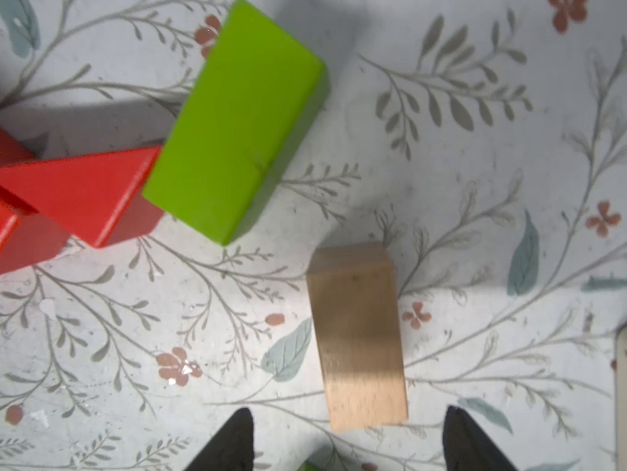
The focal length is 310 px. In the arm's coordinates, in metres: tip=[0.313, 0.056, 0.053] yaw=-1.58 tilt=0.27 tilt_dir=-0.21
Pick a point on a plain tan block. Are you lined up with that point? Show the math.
Plain tan block: at (359, 336)
Going straight down, the gripper lands at: (353, 390)
Offset right in the picture ≈ 0.002 m
Offset up in the picture ≈ 0.020 m
Picture right, in the arm's axes = (cos(yaw), sin(yaw)) = (cos(-1.58), sin(-1.58)) = (-0.009, -1.000)
Picture up, in the arm's axes = (-sin(yaw), cos(yaw)) = (1.000, -0.009)
Move = offset right × picture right + offset up × picture up = 0.002 × (-0.009, -1.000) + 0.020 × (1.000, -0.009) = (0.020, -0.002) m
New position = tip + move = (0.313, 0.056) + (0.020, -0.002) = (0.333, 0.054) m
Distance to move = √(0.020² + (-0.002)²) = 0.02010 m
Lined up (within 0.02 m)? 0.02010 ≥ 0.02, so no
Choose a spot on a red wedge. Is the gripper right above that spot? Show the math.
Red wedge: at (80, 191)
Going straight down, the gripper lands at: (353, 390)
Offset right in the picture ≈ -0.085 m
Offset up in the picture ≈ 0.066 m
Picture right, in the arm's axes = (cos(yaw), sin(yaw)) = (cos(-1.58), sin(-1.58)) = (-0.009, -1.000)
Picture up, in the arm's axes = (-sin(yaw), cos(yaw)) = (1.000, -0.009)
Move = offset right × picture right + offset up × picture up = -0.085 × (-0.009, -1.000) + 0.066 × (1.000, -0.009) = (0.067, 0.084) m
New position = tip + move = (0.313, 0.056) + (0.067, 0.084) = (0.380, 0.140) m
Distance to move = √(0.067² + 0.084²) = 0.107 m
Lined up (within 0.02 m)? 0.107 ≥ 0.02, so no
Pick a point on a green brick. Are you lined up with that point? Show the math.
Green brick: at (237, 119)
Going straight down, the gripper lands at: (353, 390)
Offset right in the picture ≈ -0.035 m
Offset up in the picture ≈ 0.086 m
Picture right, in the arm's axes = (cos(yaw), sin(yaw)) = (cos(-1.58), sin(-1.58)) = (-0.009, -1.000)
Picture up, in the arm's axes = (-sin(yaw), cos(yaw)) = (1.000, -0.009)
Move = offset right × picture right + offset up × picture up = -0.035 × (-0.009, -1.000) + 0.086 × (1.000, -0.009) = (0.086, 0.034) m
New position = tip + move = (0.313, 0.056) + (0.086, 0.034) = (0.399, 0.090) m
Distance to move = √(0.086² + 0.034²) = 0.092 m
Lined up (within 0.02 m)? 0.092 ≥ 0.02, so no
